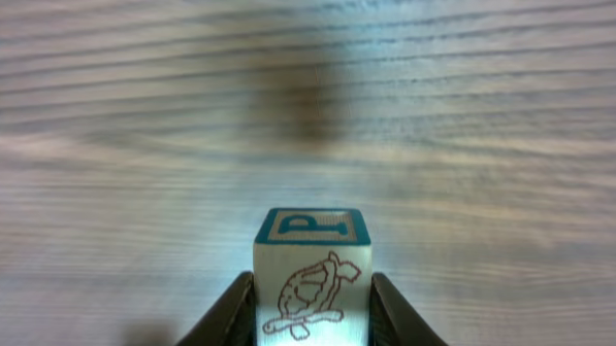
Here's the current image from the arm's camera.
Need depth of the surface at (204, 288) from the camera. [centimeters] 17.1
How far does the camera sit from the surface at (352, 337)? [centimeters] 8.7
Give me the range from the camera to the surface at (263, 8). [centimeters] 12.9
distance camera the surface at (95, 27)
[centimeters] 13.1
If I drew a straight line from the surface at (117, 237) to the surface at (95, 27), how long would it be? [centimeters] 9.4
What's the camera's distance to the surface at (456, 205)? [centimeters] 15.6
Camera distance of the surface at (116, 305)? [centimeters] 17.4
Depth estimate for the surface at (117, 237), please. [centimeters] 16.1
